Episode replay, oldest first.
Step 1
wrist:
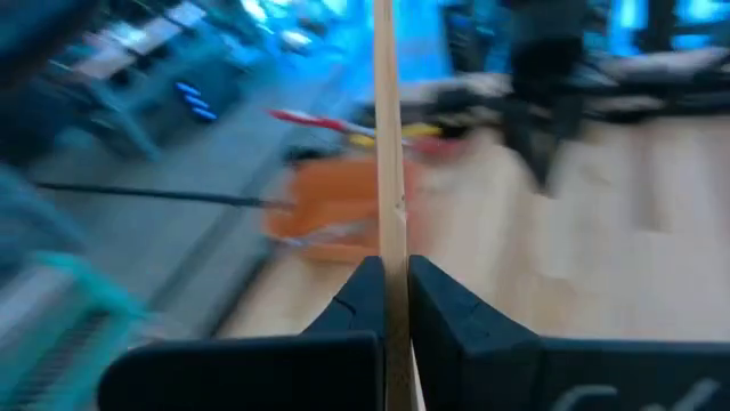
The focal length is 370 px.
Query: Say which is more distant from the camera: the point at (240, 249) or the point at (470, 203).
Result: The point at (240, 249), I'd say.
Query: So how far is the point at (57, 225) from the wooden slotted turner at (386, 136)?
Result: Approximately 3.27 meters.
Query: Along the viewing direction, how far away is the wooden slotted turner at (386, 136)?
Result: The depth is 0.11 meters.
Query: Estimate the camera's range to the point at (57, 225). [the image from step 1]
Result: Around 2.55 meters.
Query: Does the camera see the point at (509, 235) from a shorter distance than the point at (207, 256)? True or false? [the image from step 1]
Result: true
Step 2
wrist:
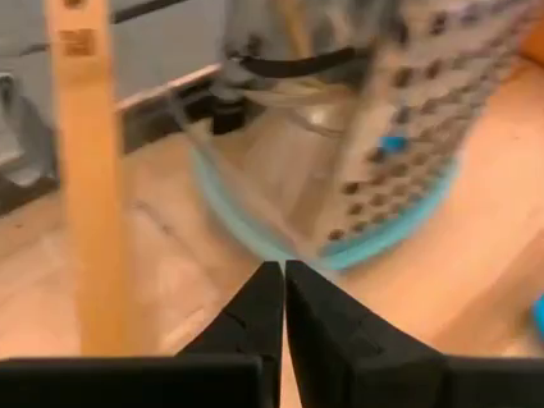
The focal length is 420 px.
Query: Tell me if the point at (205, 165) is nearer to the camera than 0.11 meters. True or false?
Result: false
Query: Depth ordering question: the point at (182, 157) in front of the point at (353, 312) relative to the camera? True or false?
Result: false
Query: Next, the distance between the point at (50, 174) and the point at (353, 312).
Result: Approximately 0.23 meters.
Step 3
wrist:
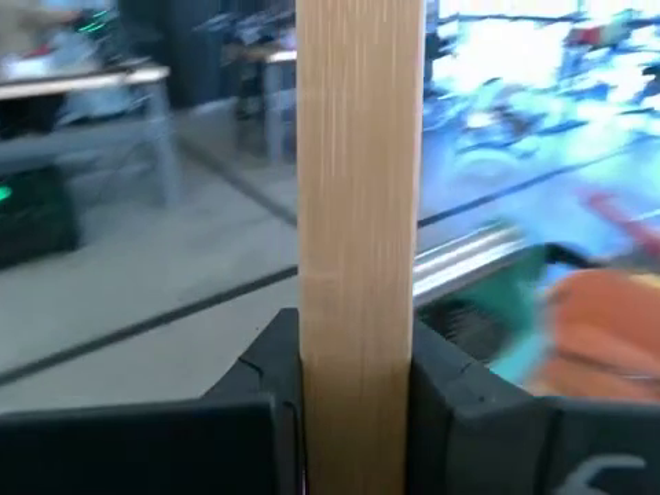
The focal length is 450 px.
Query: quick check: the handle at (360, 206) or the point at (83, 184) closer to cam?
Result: The handle at (360, 206) is closest.
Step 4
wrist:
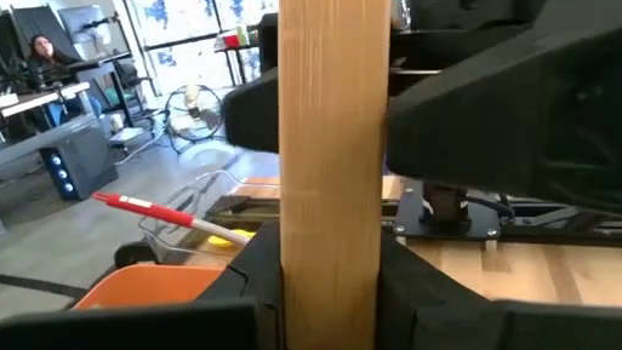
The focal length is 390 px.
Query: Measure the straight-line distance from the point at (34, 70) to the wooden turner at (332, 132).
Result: Looks like 4.12 meters.
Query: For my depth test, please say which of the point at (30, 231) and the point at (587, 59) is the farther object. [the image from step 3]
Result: The point at (587, 59) is further.
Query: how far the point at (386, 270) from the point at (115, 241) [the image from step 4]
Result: Estimated: 2.71 meters.
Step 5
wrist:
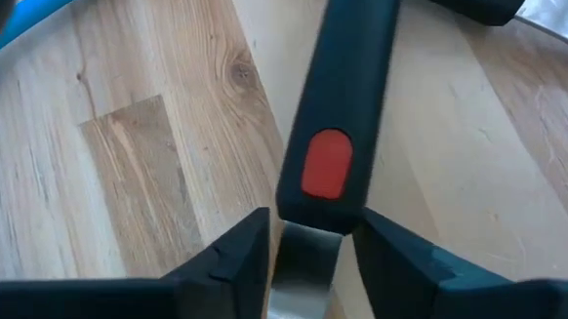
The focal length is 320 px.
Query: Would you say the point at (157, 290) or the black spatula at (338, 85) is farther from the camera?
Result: The black spatula at (338, 85).
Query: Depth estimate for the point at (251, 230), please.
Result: 0.08 meters, roughly.
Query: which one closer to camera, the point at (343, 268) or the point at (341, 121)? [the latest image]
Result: It looks like the point at (341, 121) is nearer.
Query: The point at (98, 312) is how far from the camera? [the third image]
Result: It's roughly 1.96 meters from the lens.
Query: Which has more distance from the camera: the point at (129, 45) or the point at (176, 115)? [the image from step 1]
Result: The farther one is the point at (176, 115).
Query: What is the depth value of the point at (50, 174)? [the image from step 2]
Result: Around 0.25 meters.
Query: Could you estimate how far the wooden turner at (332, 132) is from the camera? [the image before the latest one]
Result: Close to 0.07 meters.
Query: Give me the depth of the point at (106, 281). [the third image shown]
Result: 2.18 meters from the camera.
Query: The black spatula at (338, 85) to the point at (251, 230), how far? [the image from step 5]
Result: I'd say 0.04 meters.
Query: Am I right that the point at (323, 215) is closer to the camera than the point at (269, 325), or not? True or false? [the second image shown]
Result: false
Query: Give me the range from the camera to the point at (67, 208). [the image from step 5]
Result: 0.13 meters or so.
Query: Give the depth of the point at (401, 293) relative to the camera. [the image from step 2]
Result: 0.23 meters, roughly.
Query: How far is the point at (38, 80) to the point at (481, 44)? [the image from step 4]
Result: Roughly 4.10 meters.
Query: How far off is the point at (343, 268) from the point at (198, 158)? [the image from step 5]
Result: Best guess: 0.07 meters.
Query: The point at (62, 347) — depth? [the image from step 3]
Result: Close to 1.76 meters.
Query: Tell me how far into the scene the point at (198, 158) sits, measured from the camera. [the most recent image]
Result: It's about 0.13 meters away.
